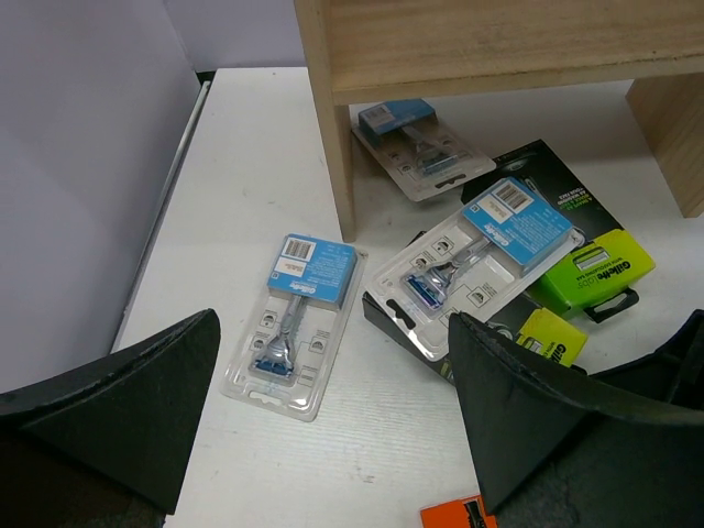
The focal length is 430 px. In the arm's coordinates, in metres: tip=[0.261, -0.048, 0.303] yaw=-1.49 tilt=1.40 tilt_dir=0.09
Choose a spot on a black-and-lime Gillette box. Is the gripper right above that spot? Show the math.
Black-and-lime Gillette box: pixel (595, 275)
Going straight down, the gripper lands at: (373, 442)
Gap right in the image ≈ 0.214 m
Gap up in the image ≈ 0.138 m
Image right, in the arm's axes = (cos(yaw), sin(yaw)) = (cos(-1.49), sin(-1.49)) = (0.081, -0.997)
Image up, in the arm's axes = (-sin(yaw), cos(yaw)) = (0.997, 0.081)
Move = gap right × image right + gap up × image up = 0.214 × (0.081, -0.997) + 0.138 × (0.997, 0.081) = (0.155, -0.202) m
Target = tip + move = (0.261, -0.048) + (0.155, -0.202) = (0.416, -0.250) m
Distance to move = √(0.155² + (-0.202)²) = 0.255 m
Lined up (within 0.02 m)? 0.255 ≥ 0.02, so no
